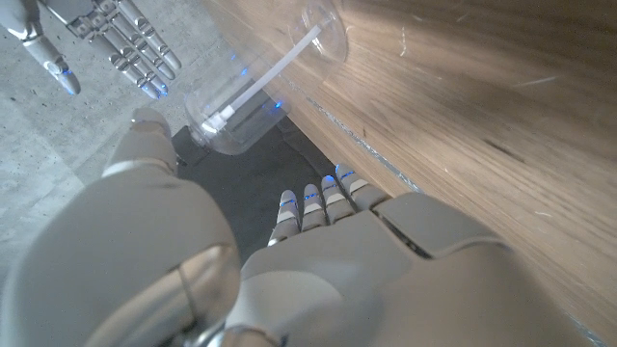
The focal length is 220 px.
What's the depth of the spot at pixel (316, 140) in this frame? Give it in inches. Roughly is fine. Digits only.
23
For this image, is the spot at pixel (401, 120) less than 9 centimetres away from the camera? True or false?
false
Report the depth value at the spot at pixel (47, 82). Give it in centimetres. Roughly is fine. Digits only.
63
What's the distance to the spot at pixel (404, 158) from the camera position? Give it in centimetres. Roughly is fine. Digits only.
24
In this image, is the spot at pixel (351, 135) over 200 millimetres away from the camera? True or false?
true
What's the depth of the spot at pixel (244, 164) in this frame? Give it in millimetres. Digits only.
751
